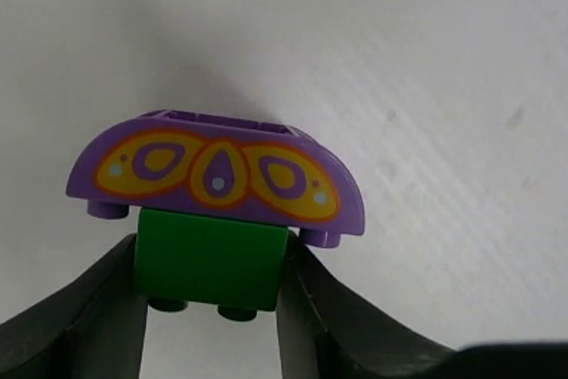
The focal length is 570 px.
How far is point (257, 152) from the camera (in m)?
0.113
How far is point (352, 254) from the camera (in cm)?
17.3
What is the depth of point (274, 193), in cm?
11.2
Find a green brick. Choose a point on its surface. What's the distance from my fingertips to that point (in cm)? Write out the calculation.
Where the fingertips would meet: at (212, 245), depth ≈ 14.9 cm
Green brick: at (221, 261), depth ≈ 11.7 cm
Ahead = object depth - fingertip depth = 11.7 - 14.9 = -3.2 cm
Right of the fingertips ≈ 0.3 cm
Down from the fingertips ≈ -0.1 cm
Distance = √(ahead² + right² + down²) = √((-3.2)² + 0.3² + (-0.1)²) = 3.2 cm
